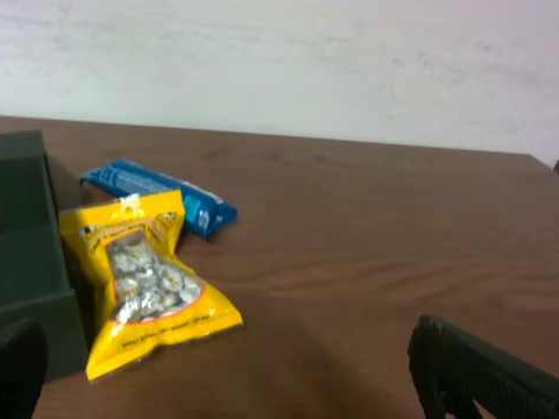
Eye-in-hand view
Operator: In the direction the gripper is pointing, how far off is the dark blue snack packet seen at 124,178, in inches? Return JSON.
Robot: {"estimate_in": 12.2}
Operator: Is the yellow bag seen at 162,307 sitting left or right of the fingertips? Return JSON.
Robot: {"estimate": "left"}
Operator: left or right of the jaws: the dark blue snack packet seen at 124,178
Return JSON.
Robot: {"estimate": "left"}
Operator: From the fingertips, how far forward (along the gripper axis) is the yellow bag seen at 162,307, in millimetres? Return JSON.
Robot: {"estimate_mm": 143}
